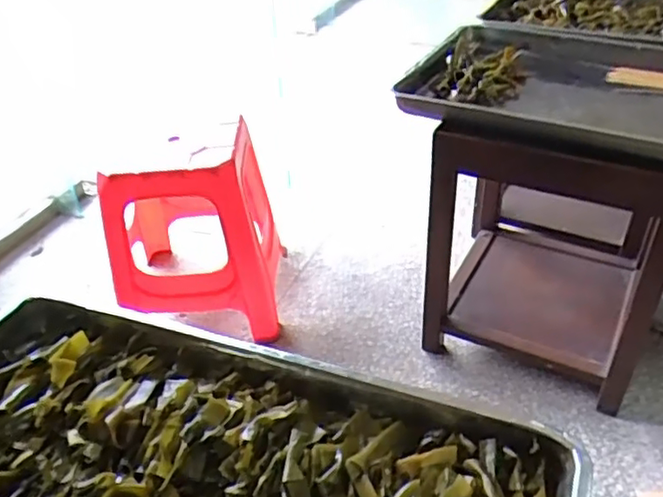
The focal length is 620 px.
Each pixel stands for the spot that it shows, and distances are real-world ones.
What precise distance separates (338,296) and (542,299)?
0.462 m

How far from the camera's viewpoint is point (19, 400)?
1.944 ft

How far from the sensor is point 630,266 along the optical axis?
133.2 cm

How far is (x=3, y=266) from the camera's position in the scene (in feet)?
6.013

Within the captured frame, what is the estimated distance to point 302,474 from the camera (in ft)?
1.660

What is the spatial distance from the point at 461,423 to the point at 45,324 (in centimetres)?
45.0

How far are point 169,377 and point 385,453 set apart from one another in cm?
22.6

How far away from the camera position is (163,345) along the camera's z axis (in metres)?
0.637

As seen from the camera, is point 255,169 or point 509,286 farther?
point 255,169

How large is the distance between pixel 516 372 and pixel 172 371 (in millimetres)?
828

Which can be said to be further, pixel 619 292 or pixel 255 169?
pixel 255 169

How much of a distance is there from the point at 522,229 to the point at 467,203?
0.188 meters

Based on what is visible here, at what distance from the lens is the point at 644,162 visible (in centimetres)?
84.3

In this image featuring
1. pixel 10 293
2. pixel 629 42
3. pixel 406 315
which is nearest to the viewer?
pixel 629 42

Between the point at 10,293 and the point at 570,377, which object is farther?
the point at 10,293

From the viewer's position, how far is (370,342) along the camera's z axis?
1.370m

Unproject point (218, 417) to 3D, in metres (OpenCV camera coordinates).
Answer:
(-0.102, 0.152, 0.561)

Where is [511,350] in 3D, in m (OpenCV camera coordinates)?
(0.357, 0.203, 1.235)

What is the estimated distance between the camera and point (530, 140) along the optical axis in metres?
0.934

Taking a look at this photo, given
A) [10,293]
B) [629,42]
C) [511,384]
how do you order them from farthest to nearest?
[10,293] → [511,384] → [629,42]

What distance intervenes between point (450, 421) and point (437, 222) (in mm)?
579

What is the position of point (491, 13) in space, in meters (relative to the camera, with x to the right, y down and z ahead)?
(0.290, -0.426, 1.131)

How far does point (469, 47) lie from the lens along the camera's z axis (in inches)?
41.35
